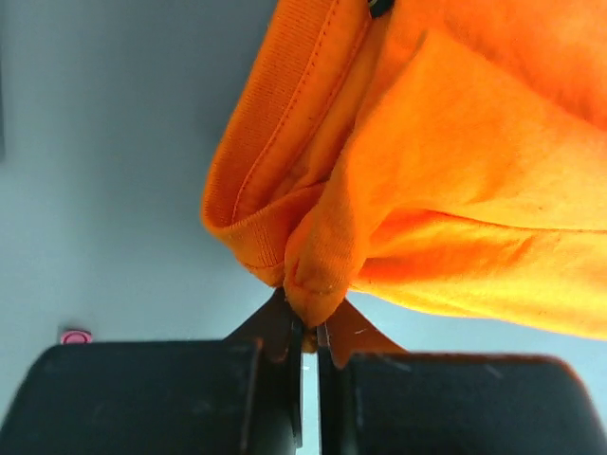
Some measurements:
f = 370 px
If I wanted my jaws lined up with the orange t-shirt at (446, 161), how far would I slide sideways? right by 3.9 centimeters
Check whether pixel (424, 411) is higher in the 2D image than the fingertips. no
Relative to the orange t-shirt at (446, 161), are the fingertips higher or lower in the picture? lower
